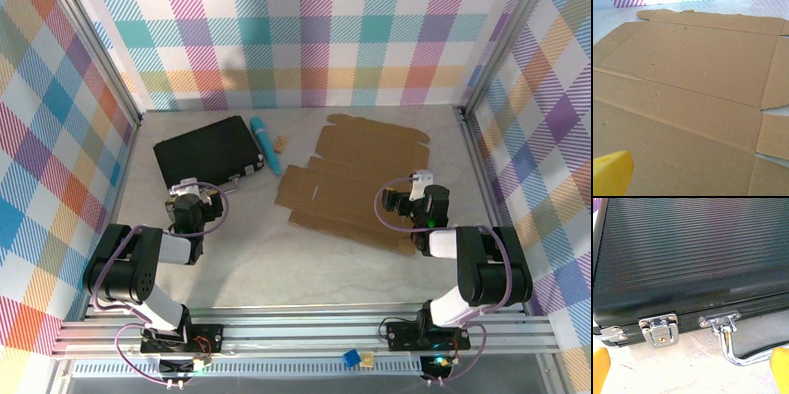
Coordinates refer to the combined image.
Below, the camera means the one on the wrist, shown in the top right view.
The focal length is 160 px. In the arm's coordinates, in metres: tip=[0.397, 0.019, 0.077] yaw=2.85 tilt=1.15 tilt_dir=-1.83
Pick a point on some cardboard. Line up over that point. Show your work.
Cardboard: pixel (687, 81)
Going straight down, the gripper lands at: (717, 184)
Offset right in the image ≈ -0.038 m
Offset up in the image ≈ 0.129 m
Image right, in the arm's axes = (cos(yaw), sin(yaw)) = (cos(2.85), sin(2.85)) = (-0.958, 0.287)
Image up, in the arm's axes = (-sin(yaw), cos(yaw)) = (-0.287, -0.958)
Move = offset right * image right + offset up * image up = -0.038 * (-0.958, 0.287) + 0.129 * (-0.287, -0.958) = (-0.001, -0.134) m
Target = tip + move = (0.397, 0.019) + (-0.001, -0.134) = (0.396, -0.115) m
Distance to move = sqrt((-0.001)^2 + (-0.134)^2) = 0.134 m
Lined up already (within 0.02 m)? 0.134 >= 0.02, so no
